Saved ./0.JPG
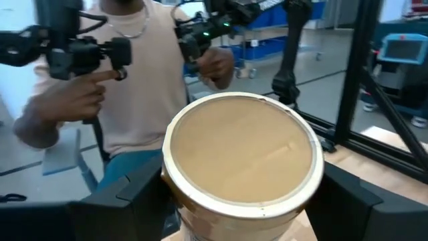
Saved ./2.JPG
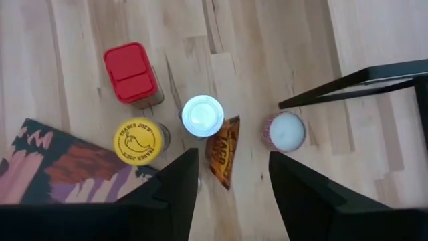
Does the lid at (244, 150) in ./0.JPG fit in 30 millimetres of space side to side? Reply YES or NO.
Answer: NO
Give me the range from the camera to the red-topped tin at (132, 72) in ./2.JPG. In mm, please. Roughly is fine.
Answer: Around 247 millimetres.
